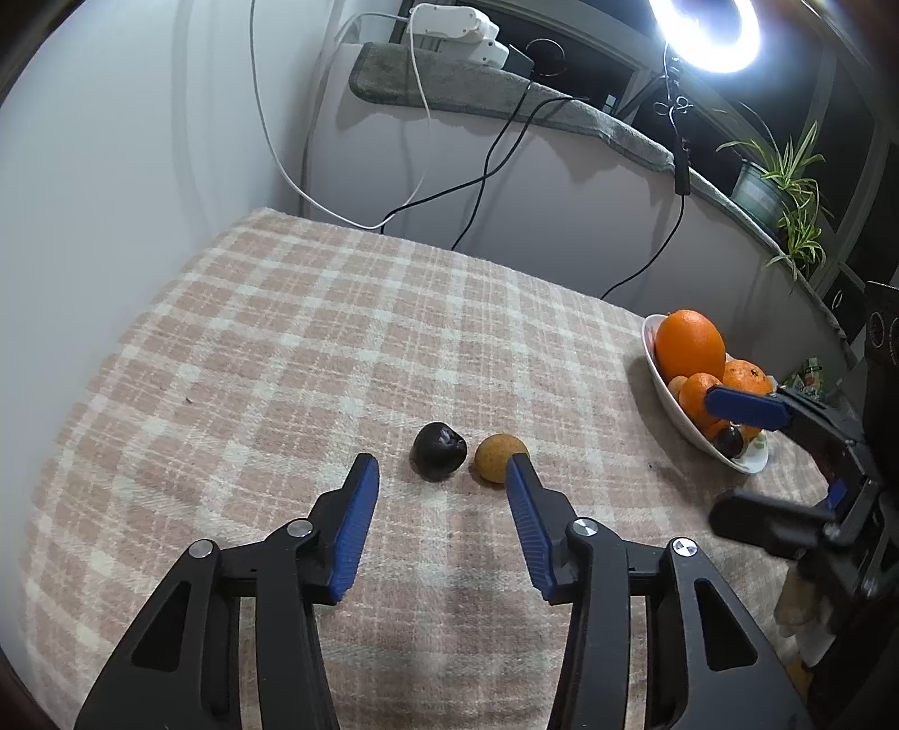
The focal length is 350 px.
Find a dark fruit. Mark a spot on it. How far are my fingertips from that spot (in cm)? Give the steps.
Where the fingertips would meet: pixel (442, 463), depth ≈ 13.1 cm
Dark fruit: pixel (438, 452), depth ≈ 15.5 cm
Ahead = object depth - fingertip depth = 15.5 - 13.1 = 2.4 cm
Right of the fingertips ≈ -0.2 cm
Down from the fingertips ≈ 0.1 cm
Distance = √(ahead² + right² + down²) = √(2.4² + (-0.2)² + 0.1²) = 2.4 cm
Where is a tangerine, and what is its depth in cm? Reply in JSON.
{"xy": [688, 341], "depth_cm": 23.0}
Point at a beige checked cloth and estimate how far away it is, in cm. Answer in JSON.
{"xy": [301, 346], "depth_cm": 19.2}
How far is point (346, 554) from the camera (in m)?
0.076
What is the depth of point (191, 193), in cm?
18.8
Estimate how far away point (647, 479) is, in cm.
19.5
